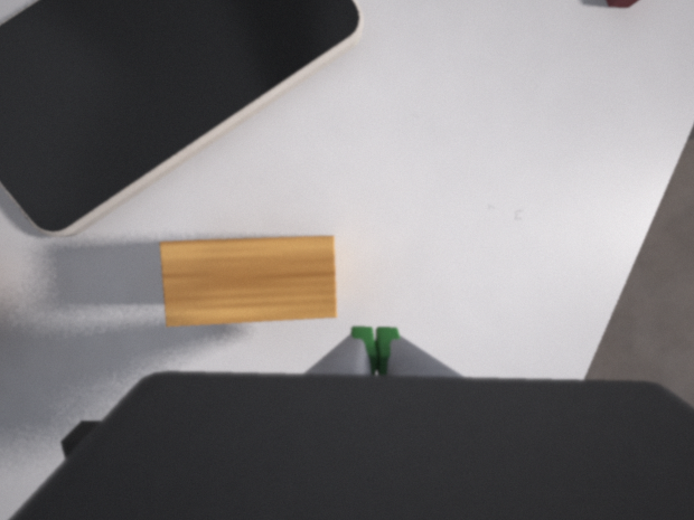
straight-line distance the block located at (249, 280) to the phone located at (141, 87): 86 millimetres.
farther target (the block located at (249, 280), point (447, 114)): Point (447, 114).
Euclidean point (557, 277)–point (447, 114): 89 millimetres.
point (634, 182) range from camera: 158 millimetres.
the phone located at (141, 87) camera distance: 130 millimetres.
depth to point (134, 293): 143 millimetres.
point (528, 267) depth value: 157 millimetres.
measured distance point (134, 293) to point (528, 267): 169 millimetres.
